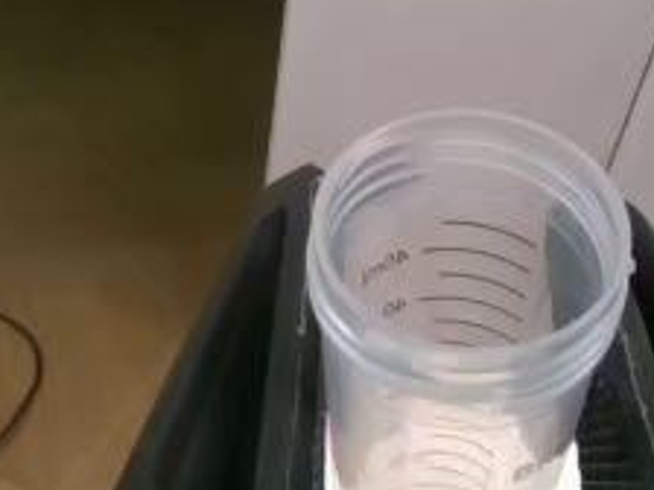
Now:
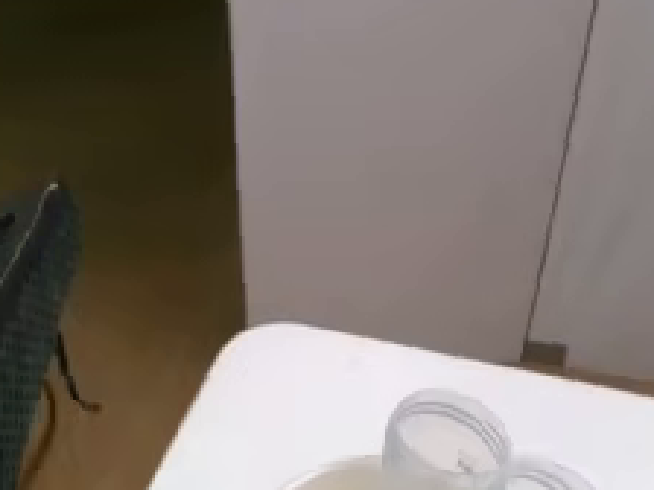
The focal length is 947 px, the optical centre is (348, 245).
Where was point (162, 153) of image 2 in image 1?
[184, 126]
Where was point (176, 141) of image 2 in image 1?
[200, 117]
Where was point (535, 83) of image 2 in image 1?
[588, 110]
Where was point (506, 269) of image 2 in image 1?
hidden
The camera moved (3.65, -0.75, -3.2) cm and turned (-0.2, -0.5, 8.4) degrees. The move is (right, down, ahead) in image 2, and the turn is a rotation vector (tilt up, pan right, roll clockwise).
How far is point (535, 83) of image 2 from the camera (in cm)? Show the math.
Match in image 1: (588, 110)
Lens distortion: small
With the camera's turn undone = (588, 110) rotated by (0.2, 0.5, -8.4) degrees = (574, 72)
Disparity in x = 574 - 535 = 39 px
Pixels from centre = 574 - 348 = 226 px
Depth = (focal length · move right - pixels from centre · move ahead) / disparity = (947 · 3.65 - 226 · (-3.2)) / 39 = (3456.55 - (-723.2)) / 39 = 4179.75 / 39 = 107.2 cm
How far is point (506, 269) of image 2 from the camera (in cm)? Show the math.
Match in image 1: hidden, so can't triangulate
Estimated depth ≈ 124.9 cm
